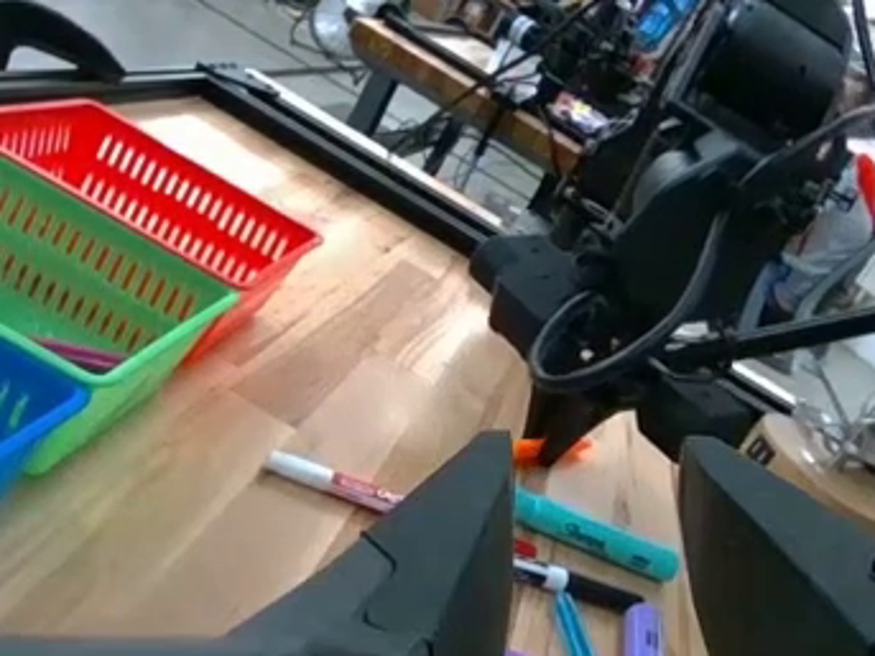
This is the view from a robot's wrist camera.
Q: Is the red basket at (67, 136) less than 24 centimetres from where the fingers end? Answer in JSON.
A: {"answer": false}
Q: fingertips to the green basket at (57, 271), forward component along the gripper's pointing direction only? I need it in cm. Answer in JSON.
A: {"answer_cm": 25.7}
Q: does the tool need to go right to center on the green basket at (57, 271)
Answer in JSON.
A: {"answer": false}
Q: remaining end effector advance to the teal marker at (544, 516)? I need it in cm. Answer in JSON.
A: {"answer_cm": 28.3}
